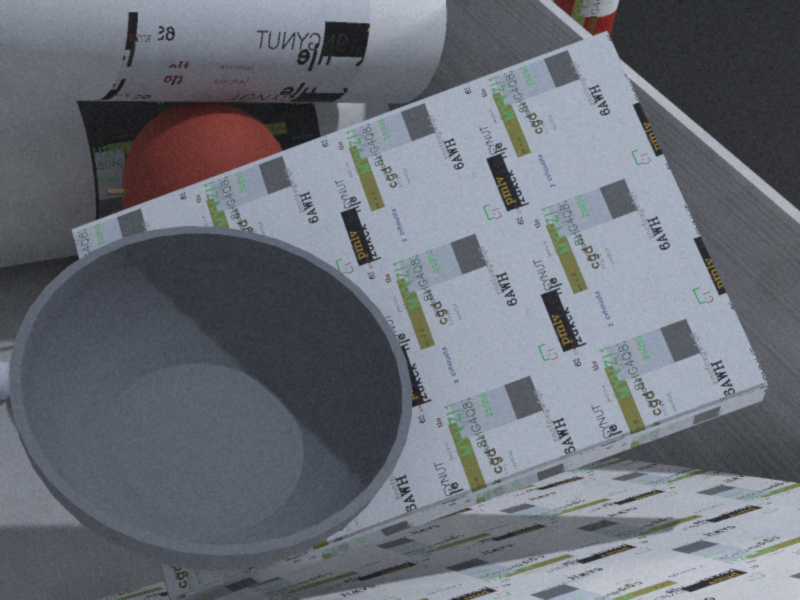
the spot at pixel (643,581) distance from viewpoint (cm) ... 39
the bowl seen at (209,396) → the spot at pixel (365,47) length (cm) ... 22
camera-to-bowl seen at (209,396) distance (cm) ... 43
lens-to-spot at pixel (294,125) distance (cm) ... 68
